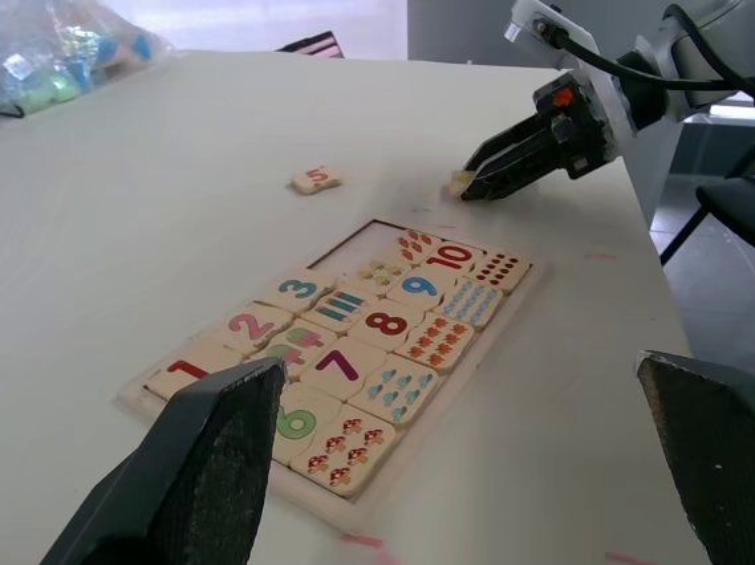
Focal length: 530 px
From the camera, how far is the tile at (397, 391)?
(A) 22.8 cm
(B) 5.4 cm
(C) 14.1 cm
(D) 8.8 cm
A

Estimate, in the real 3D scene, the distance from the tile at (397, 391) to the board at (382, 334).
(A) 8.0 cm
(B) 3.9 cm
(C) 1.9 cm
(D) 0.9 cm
B

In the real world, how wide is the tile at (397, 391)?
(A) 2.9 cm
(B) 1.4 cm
A

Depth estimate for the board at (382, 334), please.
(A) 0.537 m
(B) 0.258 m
B

